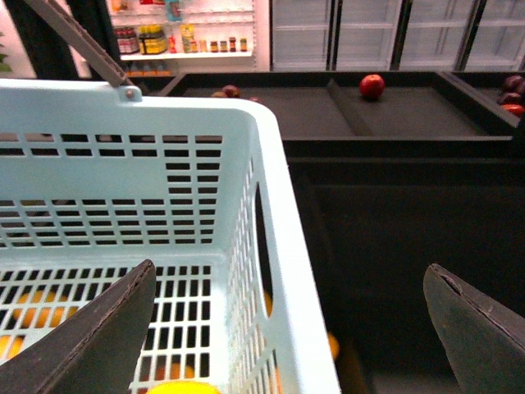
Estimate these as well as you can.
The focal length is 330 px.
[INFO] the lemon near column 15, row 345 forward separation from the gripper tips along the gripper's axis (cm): 11.8
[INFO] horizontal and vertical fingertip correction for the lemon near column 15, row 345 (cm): 24.0 left, 19.9 down
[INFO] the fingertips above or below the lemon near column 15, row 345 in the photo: above
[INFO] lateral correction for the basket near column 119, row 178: left
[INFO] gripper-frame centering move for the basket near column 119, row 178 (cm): 14.6 left, 6.8 down
